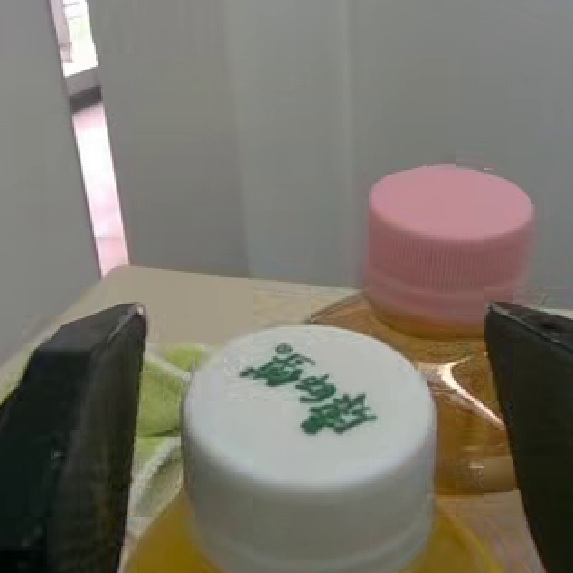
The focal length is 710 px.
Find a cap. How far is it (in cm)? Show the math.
Location: (308, 423)
Edge pixels: (185, 462), (432, 462)
Size in pixels = 432 - 185 = 247 px
True size ≈ 2.8 cm
Distance from the camera = focal length · true size / size in pixels = 710 · 2.8 / 247 = 8.0 cm
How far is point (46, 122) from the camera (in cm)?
79.0
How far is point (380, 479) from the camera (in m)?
0.073
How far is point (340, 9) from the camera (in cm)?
92.5
